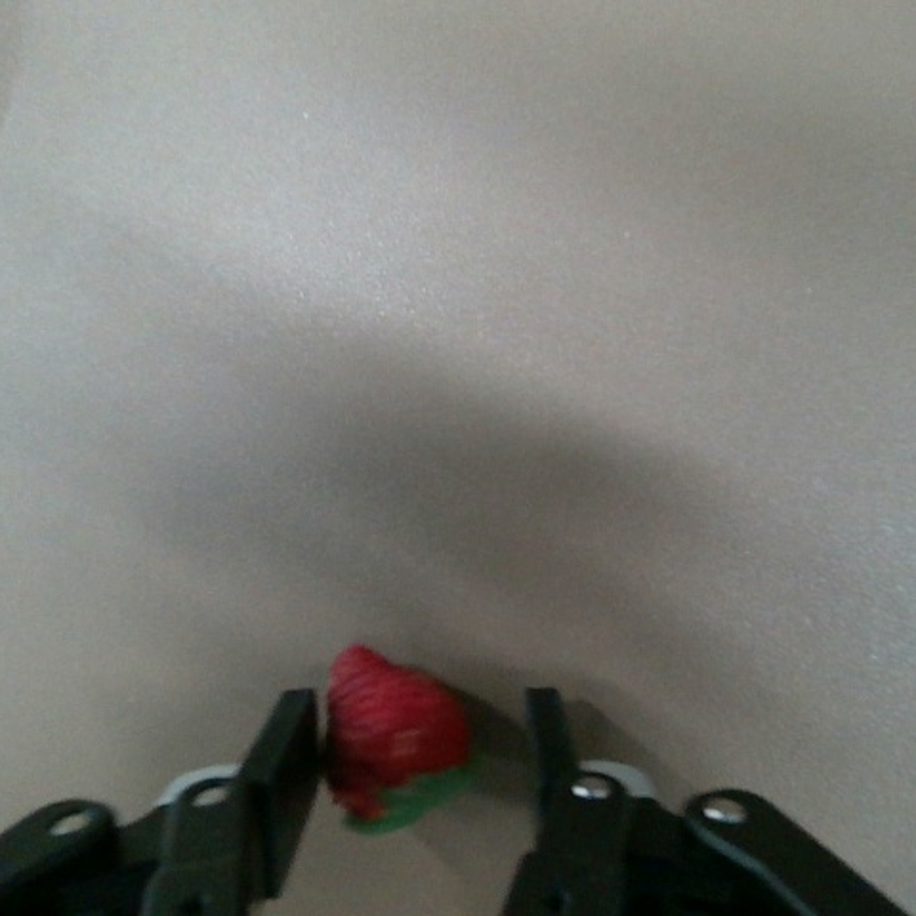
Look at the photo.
Distance between end-effector fingertips and the strawberry at (392,733) (inches)? Leave out the unit.
1.0
